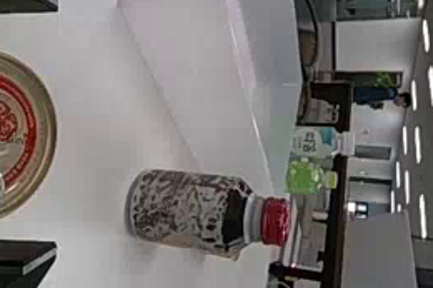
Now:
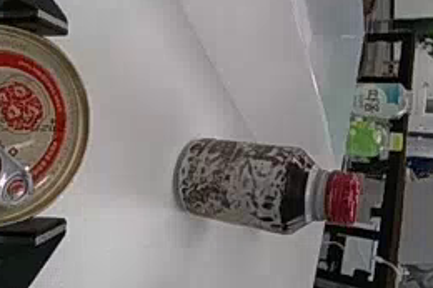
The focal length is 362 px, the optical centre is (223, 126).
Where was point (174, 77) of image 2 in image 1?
[130, 113]
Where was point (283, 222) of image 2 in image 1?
[225, 242]
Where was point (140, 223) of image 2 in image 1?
[93, 246]
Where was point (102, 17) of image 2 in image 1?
[71, 59]
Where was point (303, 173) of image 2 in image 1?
[242, 199]
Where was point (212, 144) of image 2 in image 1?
[162, 174]
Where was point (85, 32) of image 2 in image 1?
[56, 70]
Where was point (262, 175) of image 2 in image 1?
[206, 200]
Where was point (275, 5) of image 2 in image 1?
[220, 56]
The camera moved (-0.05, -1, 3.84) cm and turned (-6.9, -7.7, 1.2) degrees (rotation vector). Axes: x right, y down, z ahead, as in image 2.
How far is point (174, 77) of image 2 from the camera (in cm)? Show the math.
In image 1: (130, 113)
Lens distortion: small
With the camera's turn undone = (130, 113) rotated by (6.9, 7.7, -1.2) degrees = (179, 71)
Shift in y = 71 - 77 = -6 px, too small to triangulate
Depth by eye ~ 27.6 cm
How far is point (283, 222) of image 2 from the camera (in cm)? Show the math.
In image 1: (225, 242)
Lens distortion: small
With the camera's turn undone = (225, 242) rotated by (6.9, 7.7, -1.2) degrees = (275, 196)
Shift in y = 196 - 222 = -26 px
Pixels from centre = 196 - 126 = 70 px
Depth = (focal length * move down - pixels from centre * move ahead) / shift = (362 * (-1) - 70 * 3.84) / (-26) = (-362 - 268.8) / (-26) = -630.8 / (-26) = 24.3 cm
